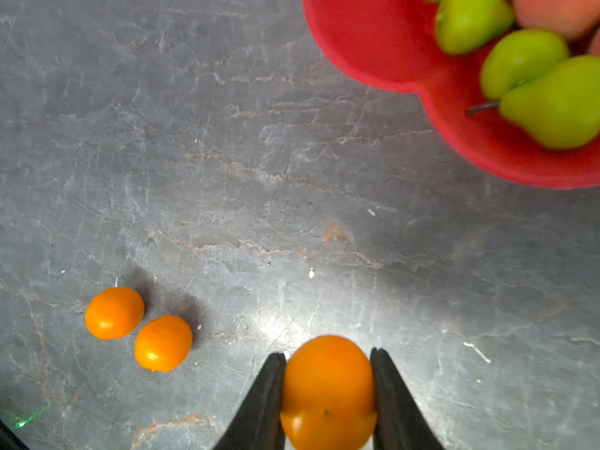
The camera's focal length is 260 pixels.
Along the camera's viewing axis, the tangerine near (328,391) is 0.075 m out.
